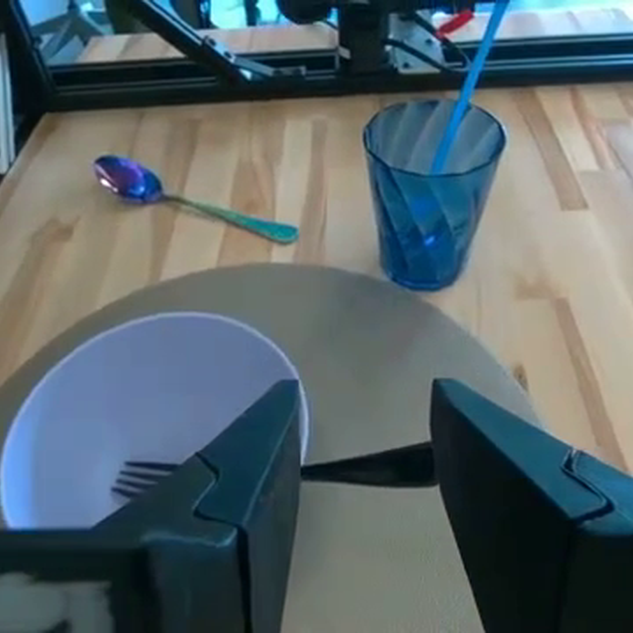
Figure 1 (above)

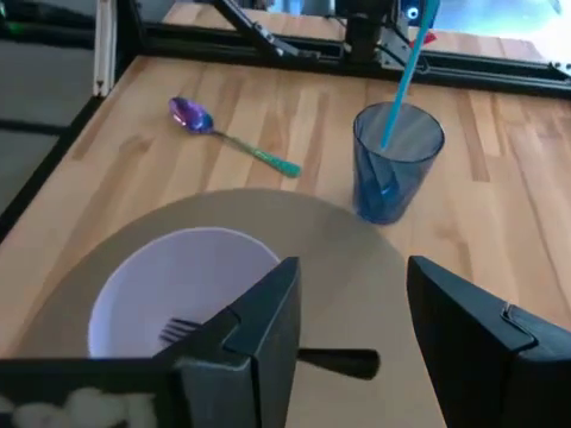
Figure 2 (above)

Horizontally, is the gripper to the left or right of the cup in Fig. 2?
Left
